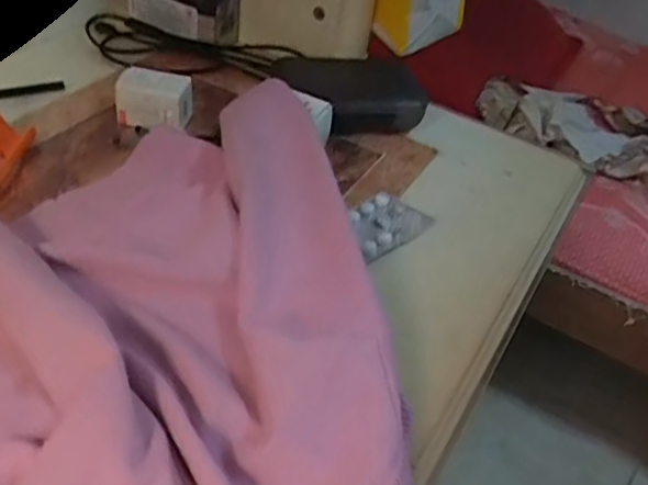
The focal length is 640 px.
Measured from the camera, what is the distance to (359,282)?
41.3 centimetres

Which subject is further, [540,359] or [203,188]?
[540,359]

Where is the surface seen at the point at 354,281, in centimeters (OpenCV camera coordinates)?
(2.0, 2.5, 41.4)

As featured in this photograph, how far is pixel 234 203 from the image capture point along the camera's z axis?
48.1cm

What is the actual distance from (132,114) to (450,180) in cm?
30.9

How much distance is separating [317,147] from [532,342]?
911mm

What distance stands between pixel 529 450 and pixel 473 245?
2.795ft

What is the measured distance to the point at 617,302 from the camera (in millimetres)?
1087

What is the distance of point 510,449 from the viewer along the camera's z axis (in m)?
1.238

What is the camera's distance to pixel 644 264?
1097mm

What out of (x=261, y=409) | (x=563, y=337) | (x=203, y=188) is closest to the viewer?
(x=261, y=409)

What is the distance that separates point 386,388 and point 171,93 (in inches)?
14.21

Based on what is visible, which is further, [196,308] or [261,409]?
[196,308]

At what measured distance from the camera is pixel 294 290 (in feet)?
1.379

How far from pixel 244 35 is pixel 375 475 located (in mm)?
588

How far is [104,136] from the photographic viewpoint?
1.912 ft

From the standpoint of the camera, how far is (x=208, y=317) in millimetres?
427

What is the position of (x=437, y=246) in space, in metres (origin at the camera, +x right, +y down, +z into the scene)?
(0.098, 0.003, 0.547)

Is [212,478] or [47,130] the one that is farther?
[47,130]

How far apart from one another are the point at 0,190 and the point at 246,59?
317 millimetres

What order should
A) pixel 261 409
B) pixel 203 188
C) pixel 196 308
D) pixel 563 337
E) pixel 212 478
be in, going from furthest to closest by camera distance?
1. pixel 563 337
2. pixel 203 188
3. pixel 196 308
4. pixel 261 409
5. pixel 212 478

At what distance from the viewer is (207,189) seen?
0.503 meters

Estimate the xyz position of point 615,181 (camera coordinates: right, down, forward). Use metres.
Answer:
(0.572, -0.120, 1.252)
